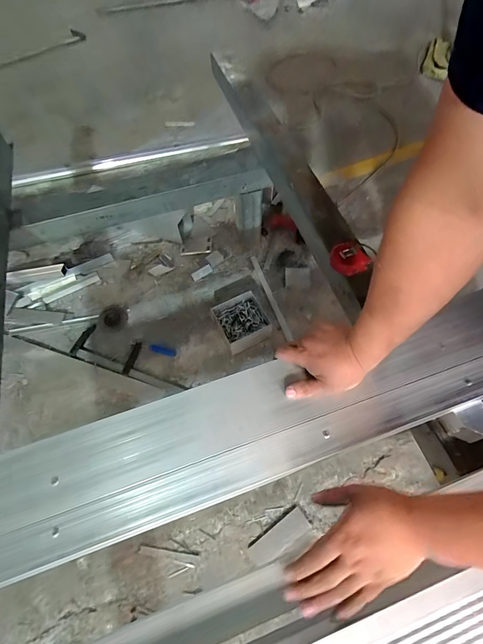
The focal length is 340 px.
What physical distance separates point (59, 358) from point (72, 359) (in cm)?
4.6

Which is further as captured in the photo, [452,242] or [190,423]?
[190,423]

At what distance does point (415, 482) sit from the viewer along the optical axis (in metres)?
0.908

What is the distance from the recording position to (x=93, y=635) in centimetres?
78.3

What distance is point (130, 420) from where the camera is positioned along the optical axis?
18.75 inches

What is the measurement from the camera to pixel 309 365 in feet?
1.548

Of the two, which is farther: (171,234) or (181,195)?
(171,234)

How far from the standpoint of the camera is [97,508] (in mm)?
423

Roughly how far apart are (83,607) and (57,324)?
0.814 metres

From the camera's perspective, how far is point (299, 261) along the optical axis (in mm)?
1335

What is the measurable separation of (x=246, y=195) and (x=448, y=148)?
880 millimetres

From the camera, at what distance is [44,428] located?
3.440 ft

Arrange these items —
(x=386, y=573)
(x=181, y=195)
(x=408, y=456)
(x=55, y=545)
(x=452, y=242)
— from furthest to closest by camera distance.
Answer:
(x=181, y=195), (x=408, y=456), (x=55, y=545), (x=386, y=573), (x=452, y=242)

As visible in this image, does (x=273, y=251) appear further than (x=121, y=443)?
Yes

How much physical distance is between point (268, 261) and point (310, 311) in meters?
0.278

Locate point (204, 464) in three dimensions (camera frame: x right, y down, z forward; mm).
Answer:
(-48, 186, 444)

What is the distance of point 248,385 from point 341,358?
0.453ft

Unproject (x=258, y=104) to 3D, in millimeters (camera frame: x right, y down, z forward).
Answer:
(64, -843, 1311)

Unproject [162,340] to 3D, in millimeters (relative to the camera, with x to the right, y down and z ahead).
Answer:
(-264, 63, 1138)

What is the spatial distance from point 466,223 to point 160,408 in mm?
416

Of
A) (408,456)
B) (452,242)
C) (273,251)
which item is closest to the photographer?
(452,242)

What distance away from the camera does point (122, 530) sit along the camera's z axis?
41.1cm

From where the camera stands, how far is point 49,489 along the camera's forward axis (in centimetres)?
43.7
